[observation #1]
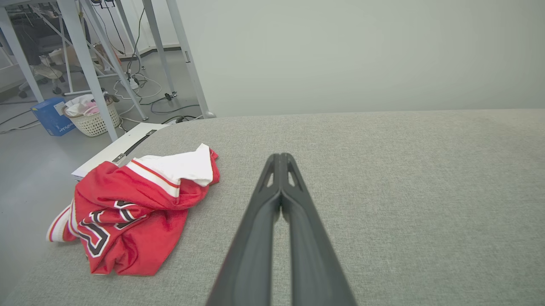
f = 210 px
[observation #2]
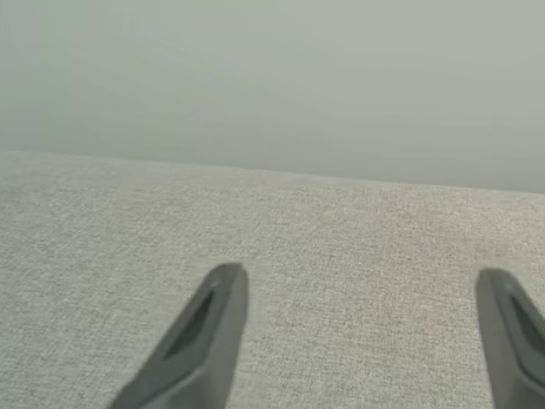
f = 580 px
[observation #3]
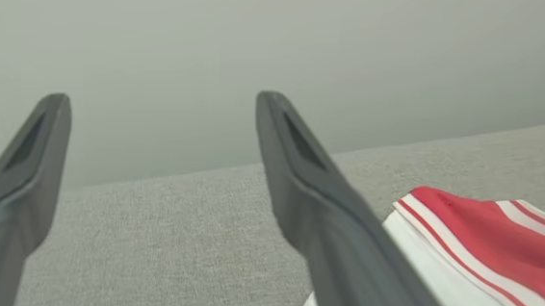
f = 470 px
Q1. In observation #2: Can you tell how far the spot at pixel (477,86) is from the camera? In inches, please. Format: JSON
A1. {"answer_in": 23.4}

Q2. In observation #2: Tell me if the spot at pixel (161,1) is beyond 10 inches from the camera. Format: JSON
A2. {"answer": true}

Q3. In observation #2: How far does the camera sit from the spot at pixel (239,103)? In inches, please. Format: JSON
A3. {"answer_in": 27.5}

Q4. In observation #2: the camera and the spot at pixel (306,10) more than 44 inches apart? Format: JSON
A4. {"answer": false}

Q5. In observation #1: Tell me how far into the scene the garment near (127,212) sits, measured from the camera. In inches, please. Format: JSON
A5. {"answer_in": 8.7}

